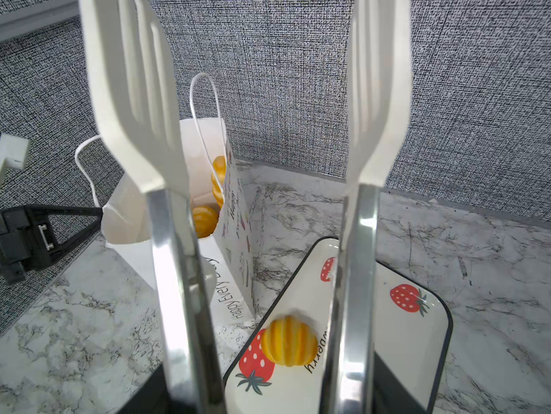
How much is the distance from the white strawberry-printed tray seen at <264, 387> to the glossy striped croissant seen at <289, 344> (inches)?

around 3.1 in

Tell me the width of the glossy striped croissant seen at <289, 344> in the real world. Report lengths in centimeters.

around 8.7 cm

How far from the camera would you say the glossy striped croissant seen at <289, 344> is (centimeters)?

around 36.3 cm

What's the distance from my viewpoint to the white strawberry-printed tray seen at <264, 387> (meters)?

around 0.370 m

